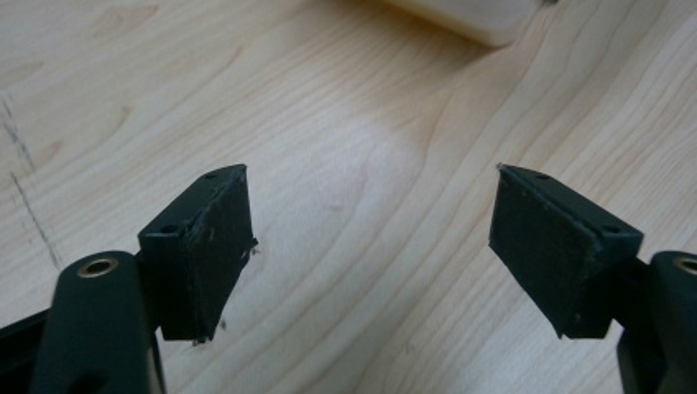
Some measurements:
<question>Distance of the spot at x=372, y=225 from camera < 3 inches? True or false?</question>
<answer>false</answer>
<question>How far back from the lens is the spot at x=318, y=319? Roughly is fine.</question>
<answer>5 inches</answer>
<question>How far from the camera would you say the spot at x=428, y=206 is? Roughly is fine.</question>
<answer>6 inches</answer>
<question>Can you tell how far the spot at x=38, y=179 is from the camera? Roughly is fine.</question>
<answer>6 inches</answer>
<question>What's the length of the vector from the spot at x=566, y=50 to the spot at x=428, y=206? Roughly is fine.</question>
<answer>5 inches</answer>
<question>Find the real distance, not the image one, between the spot at x=318, y=319 and the spot at x=229, y=73. Roughly is fine.</question>
<answer>5 inches</answer>
<question>what's the real distance the spot at x=38, y=179 to the spot at x=242, y=146
Roughly is fine.</question>
<answer>3 inches</answer>
